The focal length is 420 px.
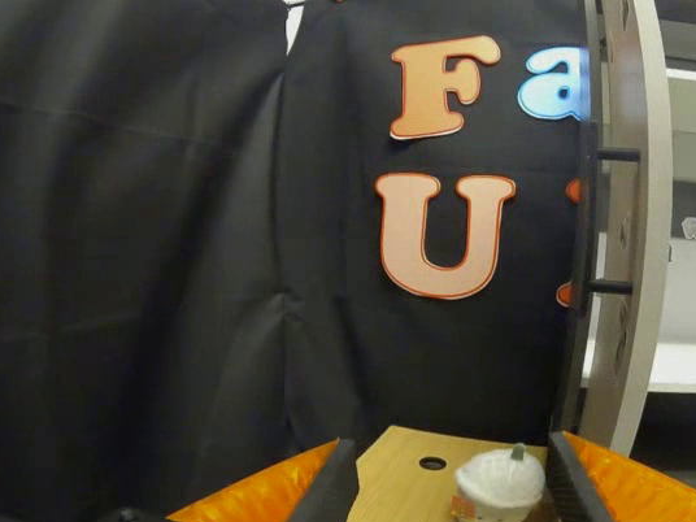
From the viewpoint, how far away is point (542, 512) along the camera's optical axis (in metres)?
0.554

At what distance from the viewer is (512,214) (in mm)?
924

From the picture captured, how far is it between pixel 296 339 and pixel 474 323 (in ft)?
1.704

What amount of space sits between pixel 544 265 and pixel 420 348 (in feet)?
1.342

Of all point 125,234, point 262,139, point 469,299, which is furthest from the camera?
point 262,139

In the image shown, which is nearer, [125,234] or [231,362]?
[125,234]

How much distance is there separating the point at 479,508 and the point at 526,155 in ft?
2.842

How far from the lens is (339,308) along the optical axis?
1195 millimetres

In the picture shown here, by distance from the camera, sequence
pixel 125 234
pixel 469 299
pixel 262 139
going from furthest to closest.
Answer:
1. pixel 262 139
2. pixel 469 299
3. pixel 125 234

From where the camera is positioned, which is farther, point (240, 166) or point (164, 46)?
point (240, 166)

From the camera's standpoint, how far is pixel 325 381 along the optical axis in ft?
3.847

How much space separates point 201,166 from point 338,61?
1.941 ft

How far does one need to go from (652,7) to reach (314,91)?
3.750 ft

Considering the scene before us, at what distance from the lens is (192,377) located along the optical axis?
955mm

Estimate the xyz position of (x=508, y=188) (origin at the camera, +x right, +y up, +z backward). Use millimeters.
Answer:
(378, 199, -925)

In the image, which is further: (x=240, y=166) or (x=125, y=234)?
(x=240, y=166)

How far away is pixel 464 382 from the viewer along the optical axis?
101.0 centimetres

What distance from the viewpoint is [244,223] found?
45.14 inches

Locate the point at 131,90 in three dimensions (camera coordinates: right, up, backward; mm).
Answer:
(-505, 409, -761)

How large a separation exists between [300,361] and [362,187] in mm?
596

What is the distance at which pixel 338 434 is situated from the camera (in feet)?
3.845

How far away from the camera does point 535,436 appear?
36.49 inches

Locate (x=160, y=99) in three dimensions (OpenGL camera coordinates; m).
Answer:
(-0.464, 0.413, -0.841)
